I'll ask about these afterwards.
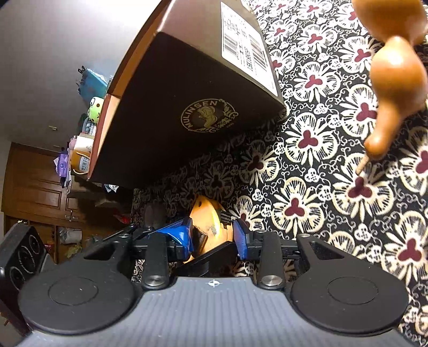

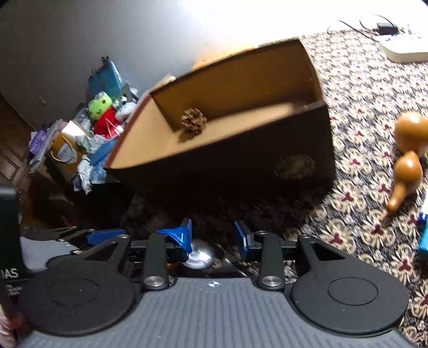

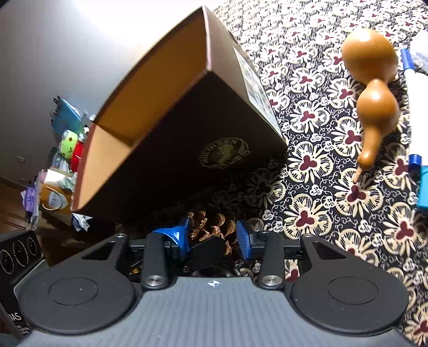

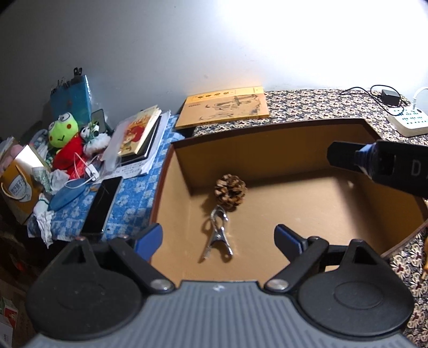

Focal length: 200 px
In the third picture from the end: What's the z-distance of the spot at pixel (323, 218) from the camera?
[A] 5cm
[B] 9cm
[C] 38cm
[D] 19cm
[D] 19cm
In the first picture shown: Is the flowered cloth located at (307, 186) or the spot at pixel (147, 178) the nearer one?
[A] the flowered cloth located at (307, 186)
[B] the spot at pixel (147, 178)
[A] the flowered cloth located at (307, 186)
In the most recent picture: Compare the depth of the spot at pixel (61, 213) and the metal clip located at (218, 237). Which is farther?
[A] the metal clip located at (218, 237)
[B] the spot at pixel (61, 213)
[B] the spot at pixel (61, 213)
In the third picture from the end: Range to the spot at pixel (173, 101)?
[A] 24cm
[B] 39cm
[B] 39cm
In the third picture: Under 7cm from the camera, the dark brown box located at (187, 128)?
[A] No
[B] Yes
[A] No
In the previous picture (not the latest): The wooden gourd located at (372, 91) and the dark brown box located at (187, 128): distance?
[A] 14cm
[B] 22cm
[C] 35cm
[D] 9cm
[A] 14cm
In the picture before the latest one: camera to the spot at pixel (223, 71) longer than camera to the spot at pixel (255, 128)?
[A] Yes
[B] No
[B] No
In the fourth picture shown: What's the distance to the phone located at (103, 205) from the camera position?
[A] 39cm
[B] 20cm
[A] 39cm
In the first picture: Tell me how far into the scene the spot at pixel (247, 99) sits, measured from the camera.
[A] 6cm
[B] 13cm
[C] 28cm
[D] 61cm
[B] 13cm
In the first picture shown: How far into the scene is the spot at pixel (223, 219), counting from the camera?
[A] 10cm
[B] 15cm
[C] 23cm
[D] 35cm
[B] 15cm
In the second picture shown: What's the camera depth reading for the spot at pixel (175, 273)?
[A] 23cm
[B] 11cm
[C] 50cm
[A] 23cm
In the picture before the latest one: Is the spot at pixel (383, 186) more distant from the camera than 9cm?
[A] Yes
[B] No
[A] Yes
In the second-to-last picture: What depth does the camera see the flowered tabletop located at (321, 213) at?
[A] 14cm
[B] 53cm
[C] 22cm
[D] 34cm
[A] 14cm
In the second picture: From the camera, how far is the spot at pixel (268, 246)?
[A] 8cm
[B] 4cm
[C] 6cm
[A] 8cm
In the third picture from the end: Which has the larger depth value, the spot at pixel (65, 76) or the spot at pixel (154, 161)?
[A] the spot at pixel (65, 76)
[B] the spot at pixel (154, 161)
[A] the spot at pixel (65, 76)
